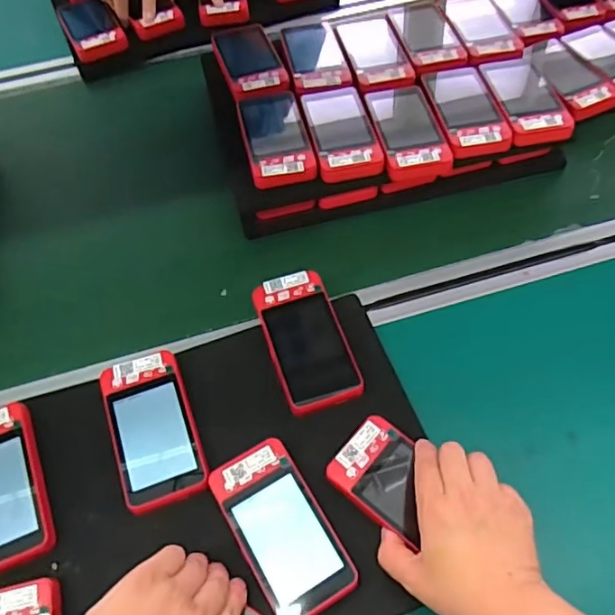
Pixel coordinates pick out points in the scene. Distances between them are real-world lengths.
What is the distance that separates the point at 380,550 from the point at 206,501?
13.2 cm

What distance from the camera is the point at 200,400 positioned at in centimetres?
50.0

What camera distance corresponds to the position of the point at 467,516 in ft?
1.190

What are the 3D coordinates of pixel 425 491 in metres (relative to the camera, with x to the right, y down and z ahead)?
(0.078, 0.122, 0.383)

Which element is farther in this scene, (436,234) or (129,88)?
(129,88)

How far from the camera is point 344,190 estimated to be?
1.871 ft

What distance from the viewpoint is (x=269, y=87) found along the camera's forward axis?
60.2 cm

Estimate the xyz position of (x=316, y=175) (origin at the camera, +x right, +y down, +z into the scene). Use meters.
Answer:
(0.009, -0.125, 0.549)

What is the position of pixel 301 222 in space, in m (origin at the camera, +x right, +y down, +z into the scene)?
(-0.006, -0.085, 0.576)

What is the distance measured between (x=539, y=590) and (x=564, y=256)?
318mm

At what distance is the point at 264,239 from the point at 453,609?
0.363 m

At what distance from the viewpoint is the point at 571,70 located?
2.060 feet

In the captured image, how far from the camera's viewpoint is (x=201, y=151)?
0.740 metres

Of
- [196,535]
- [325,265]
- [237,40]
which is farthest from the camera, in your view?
[237,40]

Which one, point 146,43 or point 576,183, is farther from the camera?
point 146,43

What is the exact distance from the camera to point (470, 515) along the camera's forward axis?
0.363 m

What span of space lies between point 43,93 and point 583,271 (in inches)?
24.78

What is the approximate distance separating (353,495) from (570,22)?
23.81 inches

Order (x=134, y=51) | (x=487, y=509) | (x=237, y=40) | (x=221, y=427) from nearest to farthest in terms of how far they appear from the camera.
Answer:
(x=487, y=509)
(x=221, y=427)
(x=237, y=40)
(x=134, y=51)

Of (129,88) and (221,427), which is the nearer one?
(221,427)

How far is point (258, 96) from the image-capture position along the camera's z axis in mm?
600

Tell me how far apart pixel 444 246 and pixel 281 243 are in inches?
6.35

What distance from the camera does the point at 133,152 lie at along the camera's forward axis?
0.720 meters
